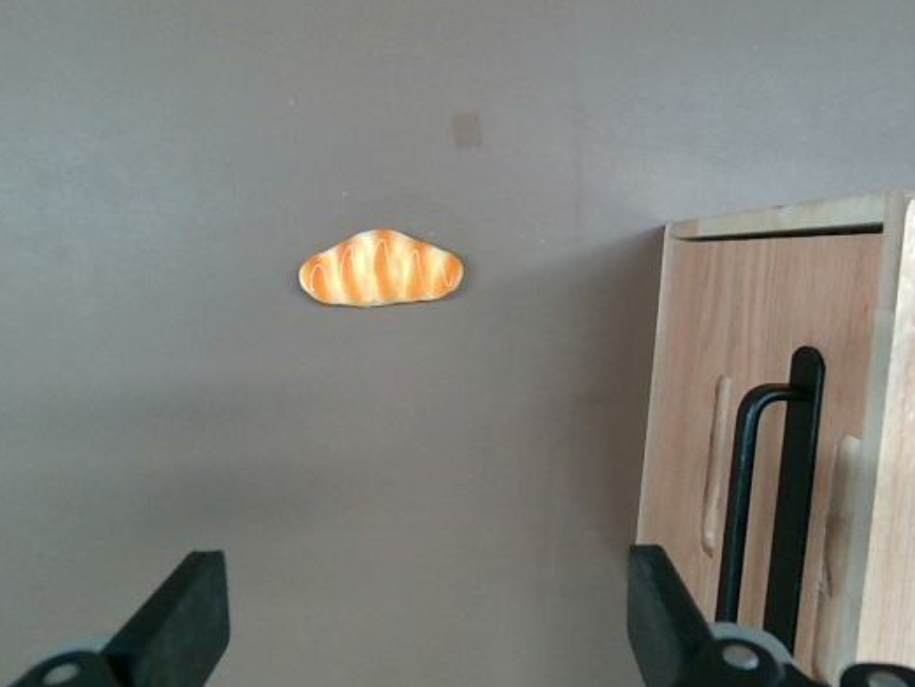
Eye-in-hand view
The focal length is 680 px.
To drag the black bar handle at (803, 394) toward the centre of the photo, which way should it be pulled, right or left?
left
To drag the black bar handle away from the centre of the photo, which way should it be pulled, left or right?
right
